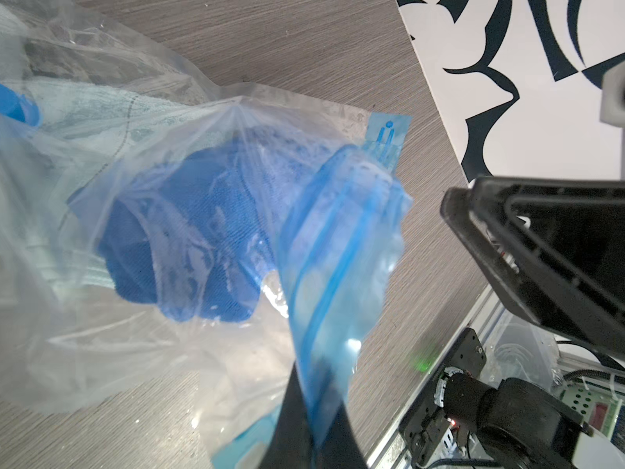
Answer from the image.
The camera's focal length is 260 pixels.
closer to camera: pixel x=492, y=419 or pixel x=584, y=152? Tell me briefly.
Closer: pixel x=492, y=419
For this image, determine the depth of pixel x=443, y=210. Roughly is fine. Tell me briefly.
Depth: 138 mm.
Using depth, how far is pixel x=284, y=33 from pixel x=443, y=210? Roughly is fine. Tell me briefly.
Close to 303 mm.
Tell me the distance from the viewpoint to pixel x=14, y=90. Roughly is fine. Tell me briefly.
Close to 191 mm.
